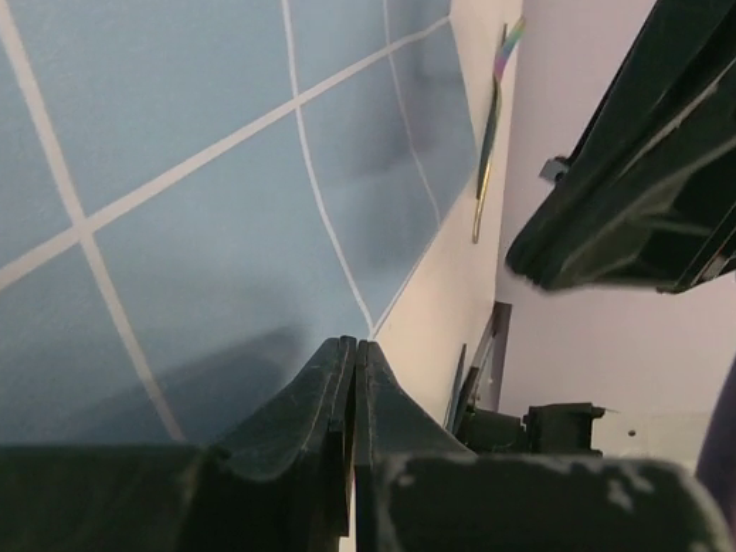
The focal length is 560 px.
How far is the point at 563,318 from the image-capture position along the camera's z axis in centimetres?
81.6

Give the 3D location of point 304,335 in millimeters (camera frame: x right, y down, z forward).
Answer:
(-22, 21, 192)

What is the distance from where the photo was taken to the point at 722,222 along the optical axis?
19.1 cm

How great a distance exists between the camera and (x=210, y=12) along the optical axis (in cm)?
12.4

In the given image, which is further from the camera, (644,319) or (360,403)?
(644,319)

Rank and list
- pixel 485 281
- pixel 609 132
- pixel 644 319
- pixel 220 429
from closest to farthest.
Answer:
pixel 220 429, pixel 609 132, pixel 485 281, pixel 644 319

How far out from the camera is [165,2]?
11.1 cm

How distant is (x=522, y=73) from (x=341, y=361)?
2.316 ft

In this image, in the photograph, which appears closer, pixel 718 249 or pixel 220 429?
pixel 220 429

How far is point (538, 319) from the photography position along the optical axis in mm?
832

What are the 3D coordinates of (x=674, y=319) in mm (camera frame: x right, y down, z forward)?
(424, 61, 757)

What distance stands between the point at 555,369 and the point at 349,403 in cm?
80.6

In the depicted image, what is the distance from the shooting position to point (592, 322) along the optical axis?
801 millimetres

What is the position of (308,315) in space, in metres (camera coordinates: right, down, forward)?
(-0.021, 0.014, 0.194)

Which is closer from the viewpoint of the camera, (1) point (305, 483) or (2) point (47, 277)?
(1) point (305, 483)

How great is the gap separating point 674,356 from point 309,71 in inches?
30.35

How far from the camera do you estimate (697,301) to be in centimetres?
73.9

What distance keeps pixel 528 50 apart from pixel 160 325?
2.357 feet

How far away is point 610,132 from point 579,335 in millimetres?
694

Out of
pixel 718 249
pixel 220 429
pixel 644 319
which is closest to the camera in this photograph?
pixel 220 429

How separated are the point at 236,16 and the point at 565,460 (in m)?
0.131

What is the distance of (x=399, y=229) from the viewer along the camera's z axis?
11.22 inches

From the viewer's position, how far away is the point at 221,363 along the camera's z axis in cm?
14.6
